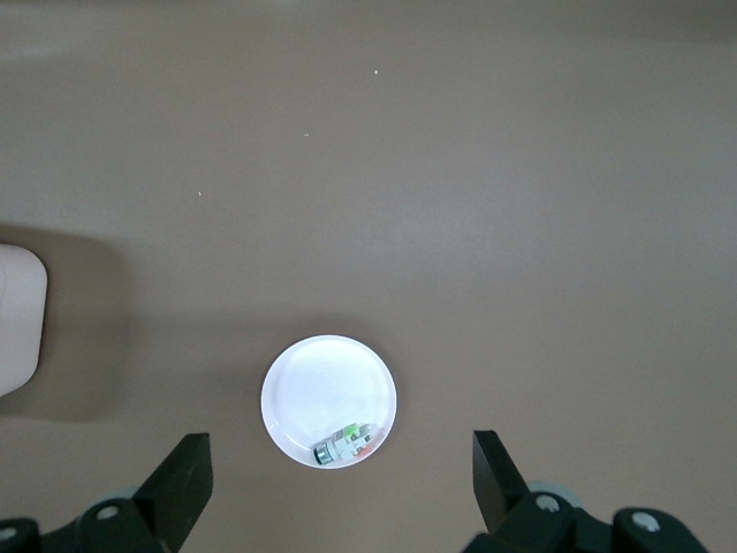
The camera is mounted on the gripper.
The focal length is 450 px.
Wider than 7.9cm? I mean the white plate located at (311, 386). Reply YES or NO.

YES.

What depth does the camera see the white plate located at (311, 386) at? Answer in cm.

About 62.0cm from the camera.

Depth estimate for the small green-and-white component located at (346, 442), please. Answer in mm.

The camera is 598mm from the small green-and-white component located at (346, 442).

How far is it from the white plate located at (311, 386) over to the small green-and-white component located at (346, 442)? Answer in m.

Close to 0.089m.

